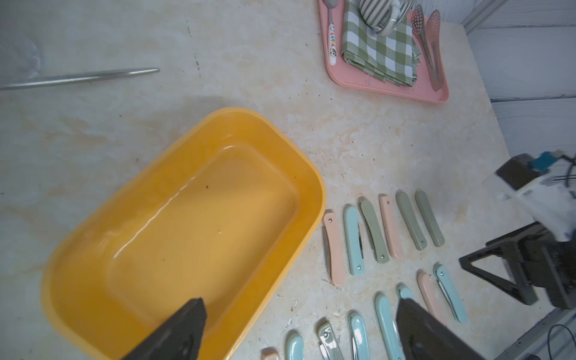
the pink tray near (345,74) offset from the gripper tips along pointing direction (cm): 36.4
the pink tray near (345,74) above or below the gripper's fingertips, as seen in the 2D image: above
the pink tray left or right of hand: right
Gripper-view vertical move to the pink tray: up
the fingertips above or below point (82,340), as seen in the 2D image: above
